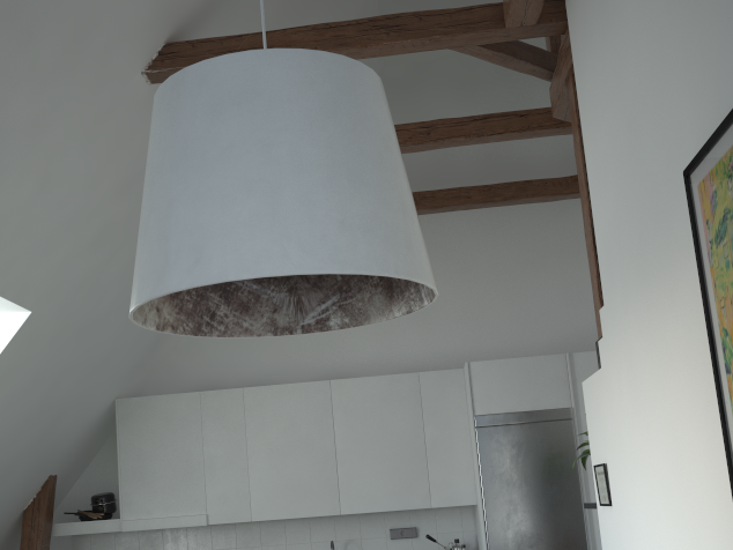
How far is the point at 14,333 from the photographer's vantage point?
5036mm

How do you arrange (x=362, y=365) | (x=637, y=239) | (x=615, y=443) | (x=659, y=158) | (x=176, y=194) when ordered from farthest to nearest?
(x=362, y=365) > (x=615, y=443) > (x=637, y=239) > (x=659, y=158) > (x=176, y=194)

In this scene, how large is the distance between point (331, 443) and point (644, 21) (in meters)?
4.23

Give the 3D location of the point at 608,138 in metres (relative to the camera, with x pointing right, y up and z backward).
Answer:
(0.88, 0.50, -3.85)

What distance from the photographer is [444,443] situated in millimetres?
6788

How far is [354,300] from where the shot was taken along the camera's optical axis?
262 centimetres

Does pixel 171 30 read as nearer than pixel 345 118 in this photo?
No

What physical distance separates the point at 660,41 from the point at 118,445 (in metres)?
4.97

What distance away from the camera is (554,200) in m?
7.24

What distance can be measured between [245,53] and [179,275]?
1.63ft

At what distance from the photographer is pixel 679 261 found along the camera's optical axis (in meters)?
3.02

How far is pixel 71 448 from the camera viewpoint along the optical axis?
6.79m

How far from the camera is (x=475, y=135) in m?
5.86

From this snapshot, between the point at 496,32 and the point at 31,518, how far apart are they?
4.40m

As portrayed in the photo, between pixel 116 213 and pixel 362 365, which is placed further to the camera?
pixel 362 365

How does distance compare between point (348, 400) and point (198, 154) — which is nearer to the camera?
point (198, 154)

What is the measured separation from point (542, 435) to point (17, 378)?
10.5 feet

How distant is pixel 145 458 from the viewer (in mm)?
6871

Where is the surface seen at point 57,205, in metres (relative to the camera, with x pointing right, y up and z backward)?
(-1.41, 0.32, -4.64)

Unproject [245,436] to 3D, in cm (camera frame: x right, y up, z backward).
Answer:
(-82, -109, -687)

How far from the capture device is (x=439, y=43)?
182 inches

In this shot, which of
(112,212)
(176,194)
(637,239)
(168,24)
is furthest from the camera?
(112,212)

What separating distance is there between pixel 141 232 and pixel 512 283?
5.48 meters
